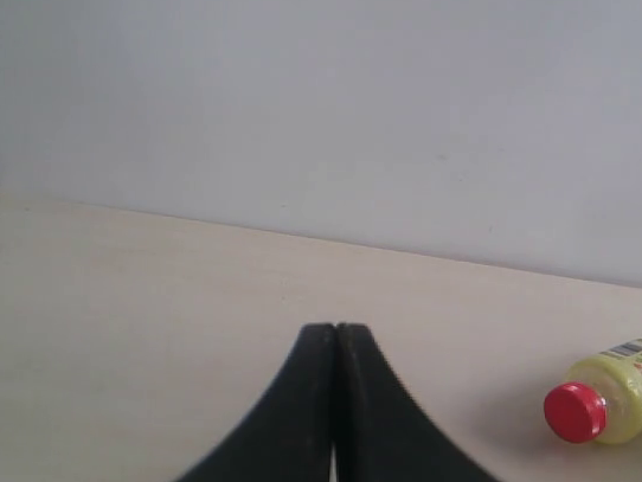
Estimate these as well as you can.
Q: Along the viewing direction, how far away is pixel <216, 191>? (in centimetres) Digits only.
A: 68.9
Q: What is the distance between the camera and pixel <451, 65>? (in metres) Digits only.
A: 0.599
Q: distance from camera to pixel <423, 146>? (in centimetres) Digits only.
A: 64.4
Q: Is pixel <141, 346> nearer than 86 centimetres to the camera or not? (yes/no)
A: yes
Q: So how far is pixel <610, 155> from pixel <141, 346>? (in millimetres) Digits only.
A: 519
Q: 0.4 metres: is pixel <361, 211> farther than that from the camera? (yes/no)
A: yes
